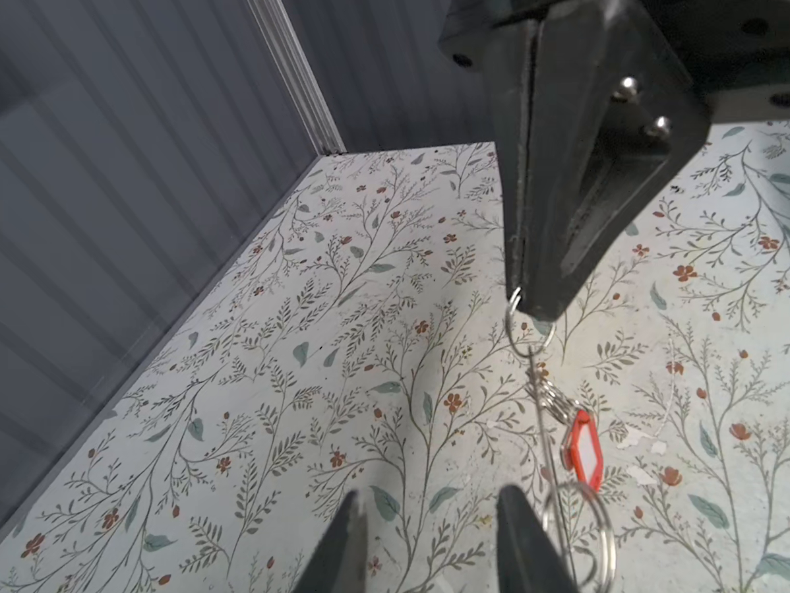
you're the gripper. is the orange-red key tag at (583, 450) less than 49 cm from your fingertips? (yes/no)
yes
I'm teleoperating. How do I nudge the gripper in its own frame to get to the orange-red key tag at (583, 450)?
right by 11.3 cm; down by 17.2 cm; forward by 16.6 cm
